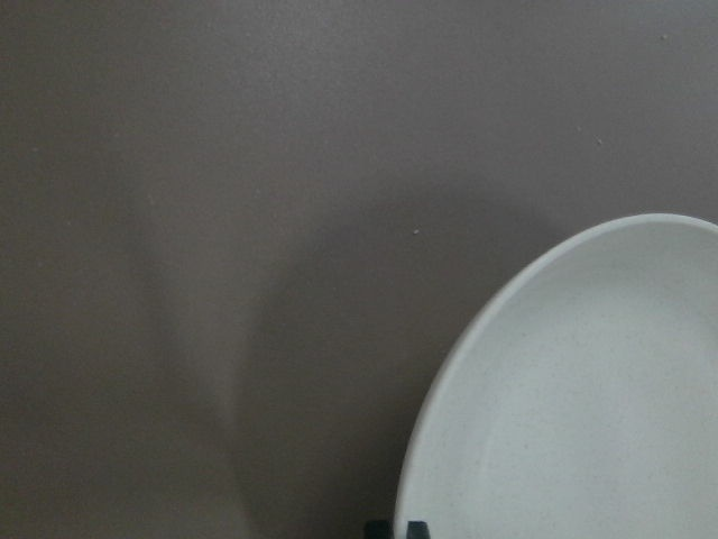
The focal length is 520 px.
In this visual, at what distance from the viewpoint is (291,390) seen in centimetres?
19.6

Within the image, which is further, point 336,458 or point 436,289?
point 436,289

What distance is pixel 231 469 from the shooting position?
18.5 centimetres

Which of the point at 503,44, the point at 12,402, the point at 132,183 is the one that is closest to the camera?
the point at 12,402

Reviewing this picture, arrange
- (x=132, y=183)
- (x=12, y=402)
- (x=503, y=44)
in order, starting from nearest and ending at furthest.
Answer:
(x=12, y=402)
(x=132, y=183)
(x=503, y=44)

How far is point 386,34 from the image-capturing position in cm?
23.0

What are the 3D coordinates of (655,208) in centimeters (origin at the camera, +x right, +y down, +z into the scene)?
(15.7, -3.4, 27.7)

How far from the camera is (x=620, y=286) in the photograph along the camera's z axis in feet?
0.674

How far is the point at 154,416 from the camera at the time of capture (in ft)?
0.585

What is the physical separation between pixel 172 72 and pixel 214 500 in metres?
0.156

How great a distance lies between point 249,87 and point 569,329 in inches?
6.16

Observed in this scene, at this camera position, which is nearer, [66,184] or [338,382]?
[66,184]

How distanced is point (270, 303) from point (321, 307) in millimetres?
20

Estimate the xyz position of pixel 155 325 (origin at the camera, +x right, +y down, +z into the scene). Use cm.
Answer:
(-7.1, 1.8, 18.2)

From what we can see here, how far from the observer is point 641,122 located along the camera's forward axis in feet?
0.923

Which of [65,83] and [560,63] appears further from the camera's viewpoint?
[560,63]

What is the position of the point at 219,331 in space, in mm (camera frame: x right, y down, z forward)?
(-51, 22, 190)

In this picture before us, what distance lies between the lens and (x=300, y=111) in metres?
0.211

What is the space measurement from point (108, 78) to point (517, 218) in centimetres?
17.9

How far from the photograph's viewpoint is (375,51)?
8.93 inches

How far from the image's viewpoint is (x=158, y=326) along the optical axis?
0.183 m

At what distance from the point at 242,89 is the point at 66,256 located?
8.9 cm

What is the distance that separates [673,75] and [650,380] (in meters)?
0.184
